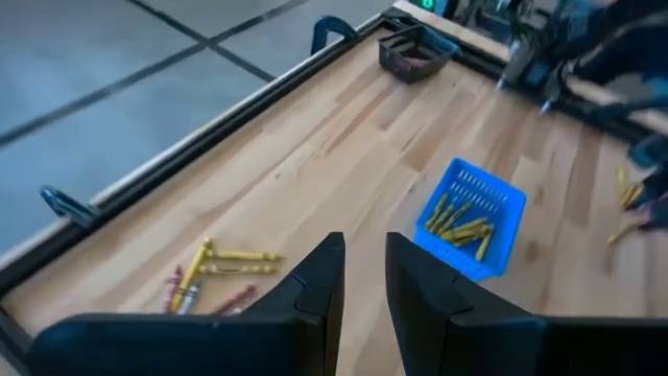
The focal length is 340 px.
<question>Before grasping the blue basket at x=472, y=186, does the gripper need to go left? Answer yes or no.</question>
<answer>No.</answer>
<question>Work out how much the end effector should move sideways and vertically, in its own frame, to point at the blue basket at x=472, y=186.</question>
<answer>19 centimeters right and 11 centimeters down.</answer>
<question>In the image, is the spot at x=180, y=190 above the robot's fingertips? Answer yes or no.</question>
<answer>Yes.</answer>
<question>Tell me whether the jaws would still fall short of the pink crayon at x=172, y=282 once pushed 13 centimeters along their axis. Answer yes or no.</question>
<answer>Yes.</answer>
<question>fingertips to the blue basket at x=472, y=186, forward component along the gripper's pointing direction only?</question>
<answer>38 centimeters.</answer>
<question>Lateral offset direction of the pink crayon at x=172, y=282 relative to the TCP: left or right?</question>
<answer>Left.</answer>
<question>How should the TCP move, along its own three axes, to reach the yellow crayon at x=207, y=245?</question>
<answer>17 centimeters left, 15 centimeters down and 27 centimeters forward.</answer>
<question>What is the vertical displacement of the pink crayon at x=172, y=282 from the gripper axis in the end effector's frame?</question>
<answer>17 centimeters down.</answer>
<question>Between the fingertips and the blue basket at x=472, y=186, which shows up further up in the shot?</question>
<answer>The blue basket at x=472, y=186.</answer>
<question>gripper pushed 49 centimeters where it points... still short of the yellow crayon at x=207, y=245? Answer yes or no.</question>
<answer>No.</answer>
